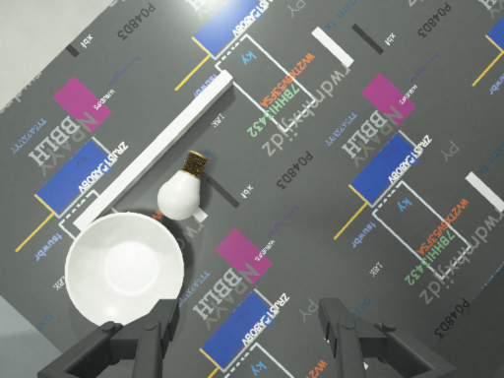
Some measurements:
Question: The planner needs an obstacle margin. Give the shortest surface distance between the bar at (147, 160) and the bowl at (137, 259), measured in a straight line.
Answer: 0.6 cm

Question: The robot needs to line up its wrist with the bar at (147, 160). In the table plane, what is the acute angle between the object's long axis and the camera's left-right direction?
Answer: 47°

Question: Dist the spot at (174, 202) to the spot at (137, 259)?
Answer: 9.3 cm

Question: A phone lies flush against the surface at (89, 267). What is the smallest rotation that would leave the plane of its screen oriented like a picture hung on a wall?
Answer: 54°

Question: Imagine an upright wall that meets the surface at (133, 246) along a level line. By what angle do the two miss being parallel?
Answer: 90°

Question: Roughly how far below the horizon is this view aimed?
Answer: 86°

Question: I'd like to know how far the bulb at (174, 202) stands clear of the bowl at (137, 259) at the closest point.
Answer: 1.0 cm

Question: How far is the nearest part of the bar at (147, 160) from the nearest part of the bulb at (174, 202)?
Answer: 2.4 cm

